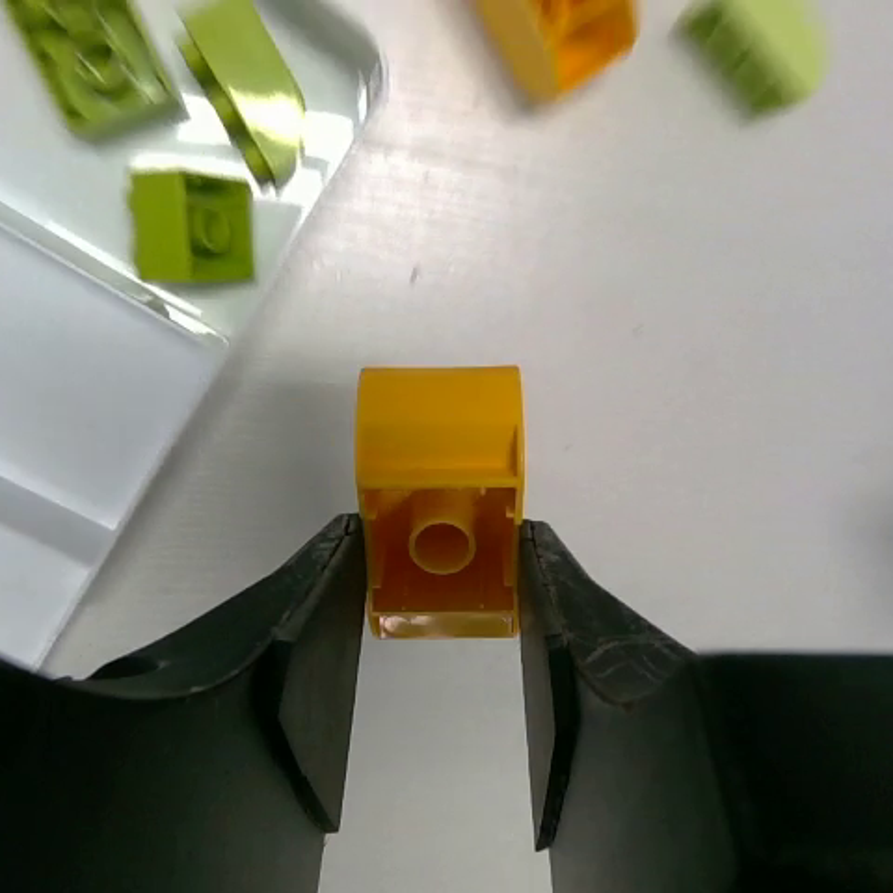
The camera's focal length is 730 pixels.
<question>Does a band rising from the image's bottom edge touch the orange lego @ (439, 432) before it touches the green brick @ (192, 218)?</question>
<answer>yes</answer>
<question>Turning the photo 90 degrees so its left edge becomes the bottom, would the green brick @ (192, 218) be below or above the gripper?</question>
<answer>below</answer>
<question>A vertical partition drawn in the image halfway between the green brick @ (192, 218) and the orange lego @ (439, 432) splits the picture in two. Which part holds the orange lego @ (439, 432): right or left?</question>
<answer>right</answer>
